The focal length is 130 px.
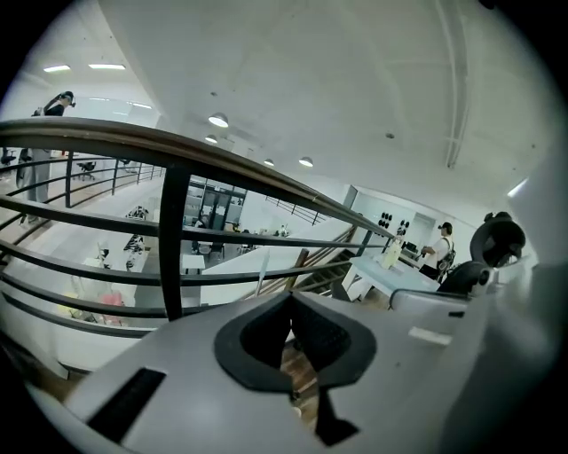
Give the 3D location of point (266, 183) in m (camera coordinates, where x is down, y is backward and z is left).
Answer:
(-0.127, -0.383, 0.061)

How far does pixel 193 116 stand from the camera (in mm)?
3163

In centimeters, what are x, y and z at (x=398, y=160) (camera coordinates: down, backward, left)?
(-158.6, -248.8, -265.5)

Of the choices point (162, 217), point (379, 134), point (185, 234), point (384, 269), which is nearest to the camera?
point (162, 217)

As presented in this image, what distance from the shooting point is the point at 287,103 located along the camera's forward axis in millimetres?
2691

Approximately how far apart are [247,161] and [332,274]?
4092 mm

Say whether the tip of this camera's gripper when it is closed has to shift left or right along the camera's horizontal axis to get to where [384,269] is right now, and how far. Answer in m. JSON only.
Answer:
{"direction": "right", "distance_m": 0.680}

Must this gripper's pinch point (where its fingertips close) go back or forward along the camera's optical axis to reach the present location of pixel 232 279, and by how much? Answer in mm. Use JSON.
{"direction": "forward", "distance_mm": 364}

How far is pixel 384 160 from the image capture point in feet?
8.979

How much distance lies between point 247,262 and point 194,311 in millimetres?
1896

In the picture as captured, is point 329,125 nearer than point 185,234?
No

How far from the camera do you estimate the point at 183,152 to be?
229mm

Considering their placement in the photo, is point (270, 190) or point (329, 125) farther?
point (329, 125)

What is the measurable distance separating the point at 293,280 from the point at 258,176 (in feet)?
11.120

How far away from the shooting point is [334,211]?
25.42 inches

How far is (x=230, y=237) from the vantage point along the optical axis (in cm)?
40.1

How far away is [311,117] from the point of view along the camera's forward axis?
292.0 cm

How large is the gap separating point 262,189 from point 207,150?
0.599ft

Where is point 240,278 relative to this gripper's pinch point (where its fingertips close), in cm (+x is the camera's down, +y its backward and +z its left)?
(15.3, -38.6, 19.5)

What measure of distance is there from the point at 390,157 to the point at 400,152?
0.289 meters

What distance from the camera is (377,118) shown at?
2.035 meters

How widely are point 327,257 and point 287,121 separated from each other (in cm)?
424.4

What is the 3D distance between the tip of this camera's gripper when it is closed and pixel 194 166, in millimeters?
332

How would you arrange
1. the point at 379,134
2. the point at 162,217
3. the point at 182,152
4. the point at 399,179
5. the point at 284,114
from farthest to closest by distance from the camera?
the point at 284,114, the point at 399,179, the point at 379,134, the point at 162,217, the point at 182,152

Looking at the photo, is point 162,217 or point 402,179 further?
point 402,179

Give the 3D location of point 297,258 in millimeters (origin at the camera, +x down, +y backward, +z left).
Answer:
(783, -3249, -259)

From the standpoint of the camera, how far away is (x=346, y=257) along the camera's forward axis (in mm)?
4243
